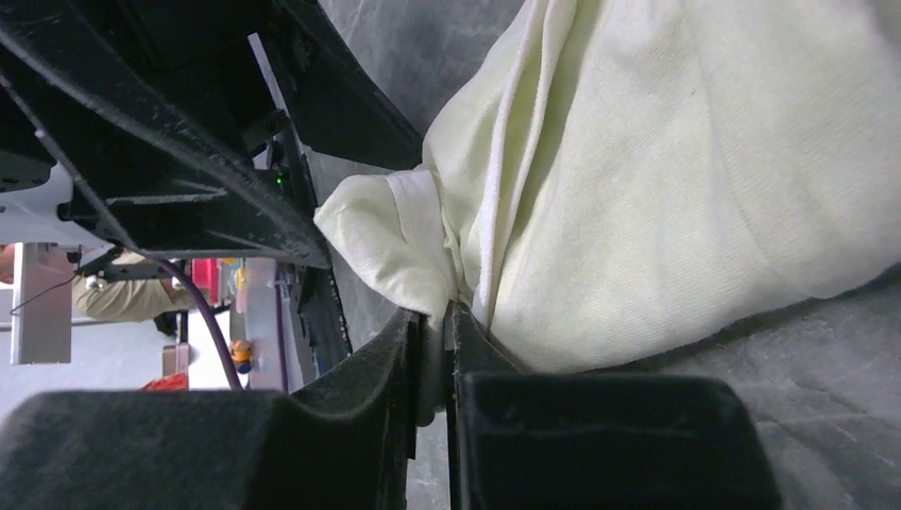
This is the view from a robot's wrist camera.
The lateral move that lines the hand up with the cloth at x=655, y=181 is 0.04 m to the right.
